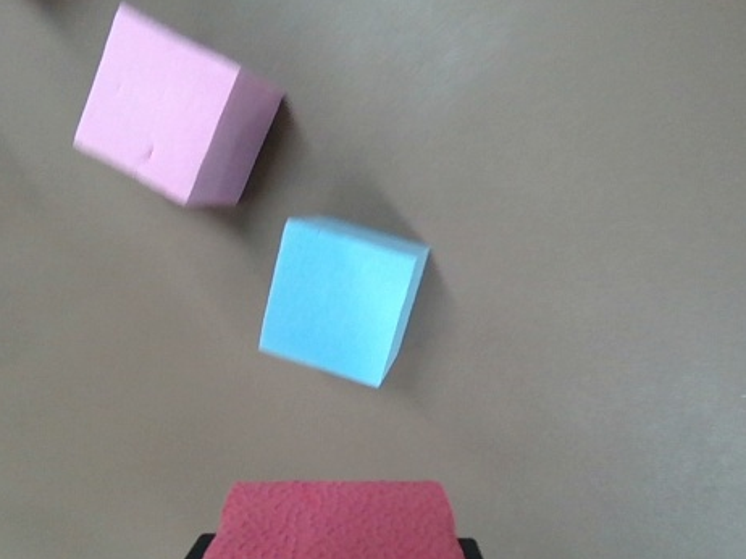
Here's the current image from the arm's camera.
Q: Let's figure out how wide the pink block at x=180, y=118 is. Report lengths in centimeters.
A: A grasp on the pink block at x=180, y=118 requires a jaw opening of about 7.9 cm.
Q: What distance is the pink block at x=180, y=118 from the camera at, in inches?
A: Seen from the camera, the pink block at x=180, y=118 lies at a depth of 10.6 in.
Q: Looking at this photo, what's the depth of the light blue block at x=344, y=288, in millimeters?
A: The depth of the light blue block at x=344, y=288 is 272 mm.
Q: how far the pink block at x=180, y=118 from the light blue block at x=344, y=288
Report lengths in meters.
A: From the pink block at x=180, y=118 to the light blue block at x=344, y=288 it is 0.102 m.
